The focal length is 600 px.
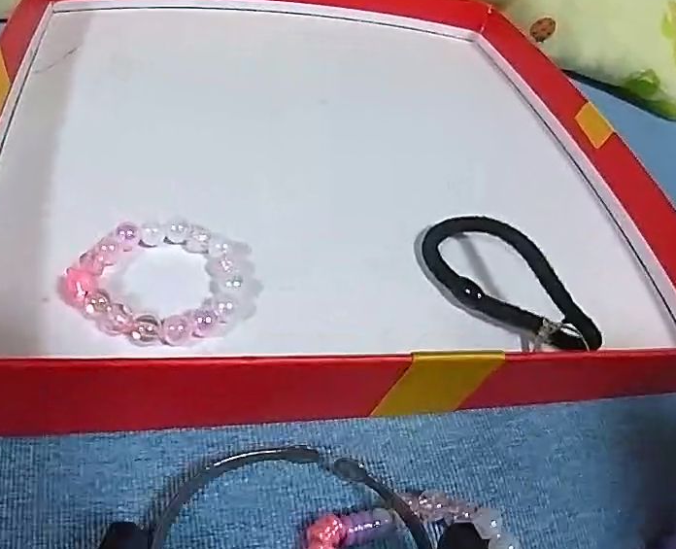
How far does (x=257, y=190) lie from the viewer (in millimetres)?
199

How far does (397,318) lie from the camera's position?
17.5cm

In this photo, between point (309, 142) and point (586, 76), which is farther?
point (586, 76)

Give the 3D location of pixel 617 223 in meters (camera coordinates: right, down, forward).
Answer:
(0.129, -0.028, 0.256)

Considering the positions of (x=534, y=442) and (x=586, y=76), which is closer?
(x=534, y=442)

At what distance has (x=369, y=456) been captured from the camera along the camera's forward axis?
144 mm

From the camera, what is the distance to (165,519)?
4.71 inches

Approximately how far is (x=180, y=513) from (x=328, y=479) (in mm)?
37

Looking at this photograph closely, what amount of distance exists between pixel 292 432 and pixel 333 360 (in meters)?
0.029

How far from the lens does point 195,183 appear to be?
7.68 inches

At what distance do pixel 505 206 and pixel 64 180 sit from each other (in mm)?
164

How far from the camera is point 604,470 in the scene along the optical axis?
16.1 cm

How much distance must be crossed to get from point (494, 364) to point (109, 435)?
0.095 meters

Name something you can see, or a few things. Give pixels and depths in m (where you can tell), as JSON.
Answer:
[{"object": "red box", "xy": [191, 387], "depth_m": 0.122}, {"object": "pink bead bracelet", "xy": [162, 285]}]

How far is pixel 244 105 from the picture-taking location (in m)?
0.237

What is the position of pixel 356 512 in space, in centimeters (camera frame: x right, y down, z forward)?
(0.5, 5.5, 13.0)

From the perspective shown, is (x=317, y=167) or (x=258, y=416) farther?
(x=317, y=167)

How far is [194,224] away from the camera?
18.0cm
